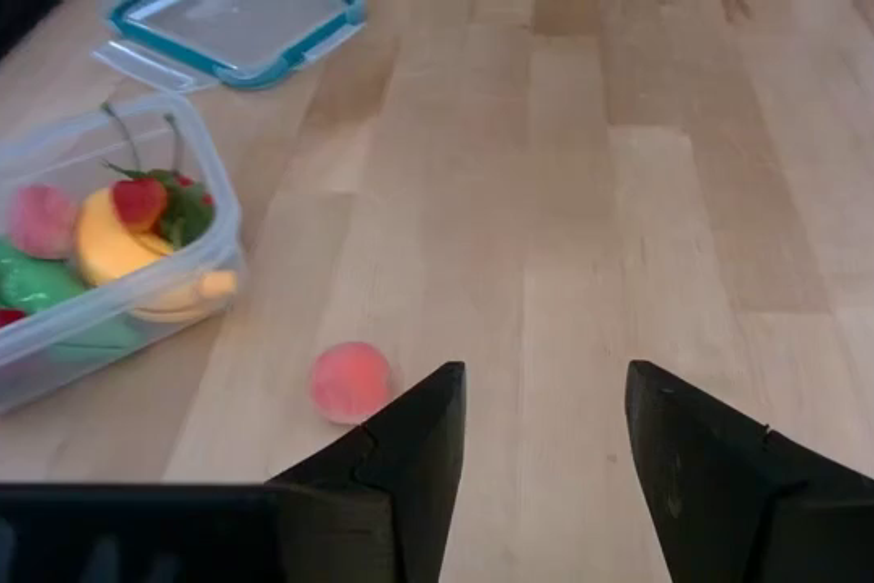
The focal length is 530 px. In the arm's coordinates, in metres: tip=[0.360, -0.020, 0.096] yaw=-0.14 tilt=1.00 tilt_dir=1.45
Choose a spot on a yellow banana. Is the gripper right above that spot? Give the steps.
Yellow banana: at (122, 243)
Where the gripper would land: (539, 519)
Gap right in the image ~ -0.181 m
Gap up in the image ~ 0.106 m
Image right, in the arm's axes = (cos(yaw), sin(yaw)) = (cos(-0.14), sin(-0.14)) = (0.990, -0.140)
Image up, in the arm's axes = (-sin(yaw), cos(yaw)) = (0.140, 0.990)
Move = gap right * image right + gap up * image up = -0.181 * (0.990, -0.140) + 0.106 * (0.140, 0.990) = (-0.164, 0.130) m
Goal = tip + move = (0.360, -0.020) + (-0.164, 0.130) = (0.196, 0.110) m
Distance to move = sqrt((-0.164)**2 + 0.130**2) = 0.209 m
Lined up (within 0.02 m)? 0.209 >= 0.02, so no
